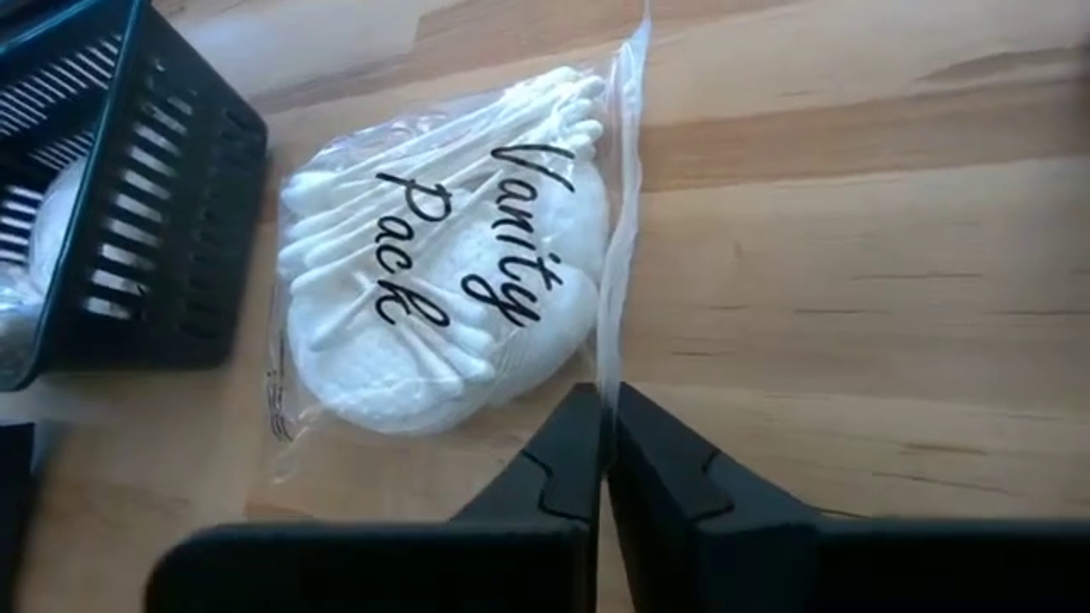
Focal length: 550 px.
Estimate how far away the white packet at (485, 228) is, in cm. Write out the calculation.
Actual size ≈ 8.4 cm
Edge pixels: (280, 215), (633, 238)
Size in the image = sqrt((633 - 280)^2 + (238 - 215)^2) = 354 px
Distance = focal length * actual size / size in the image = 550 * 8.4 / 354 = 13.1 cm
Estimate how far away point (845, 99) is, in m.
0.109
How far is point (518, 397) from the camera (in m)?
0.123
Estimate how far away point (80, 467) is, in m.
0.193
